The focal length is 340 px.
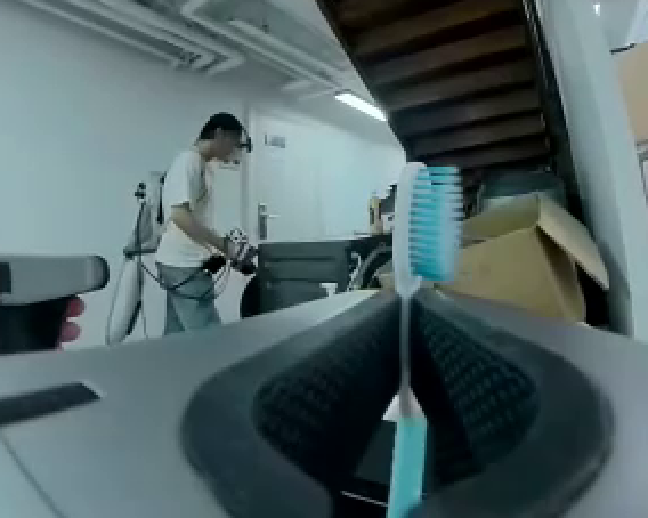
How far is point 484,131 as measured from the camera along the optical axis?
245.7 cm

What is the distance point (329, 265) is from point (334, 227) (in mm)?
2733

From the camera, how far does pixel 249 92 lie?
10.476 ft

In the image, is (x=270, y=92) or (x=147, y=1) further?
(x=270, y=92)

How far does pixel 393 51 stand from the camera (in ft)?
6.760

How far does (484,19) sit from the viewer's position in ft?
5.205

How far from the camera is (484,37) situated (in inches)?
68.47

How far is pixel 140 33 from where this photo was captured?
226.0 centimetres

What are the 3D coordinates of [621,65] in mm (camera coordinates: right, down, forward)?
(2071, -1214, 1558)

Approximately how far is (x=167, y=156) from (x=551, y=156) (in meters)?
3.183

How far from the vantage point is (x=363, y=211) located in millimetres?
4534

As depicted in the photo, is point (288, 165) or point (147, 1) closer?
point (147, 1)

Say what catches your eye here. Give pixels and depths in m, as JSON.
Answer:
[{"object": "teal toothbrush", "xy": [407, 347], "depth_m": 0.114}]

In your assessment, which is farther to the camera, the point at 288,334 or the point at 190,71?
the point at 190,71

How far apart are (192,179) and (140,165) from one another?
120.3 centimetres

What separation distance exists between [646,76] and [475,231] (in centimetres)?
176.7

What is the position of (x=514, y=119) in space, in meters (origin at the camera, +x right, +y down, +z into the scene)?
(1.489, -1.028, 2.280)

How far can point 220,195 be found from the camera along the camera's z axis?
10.160 ft
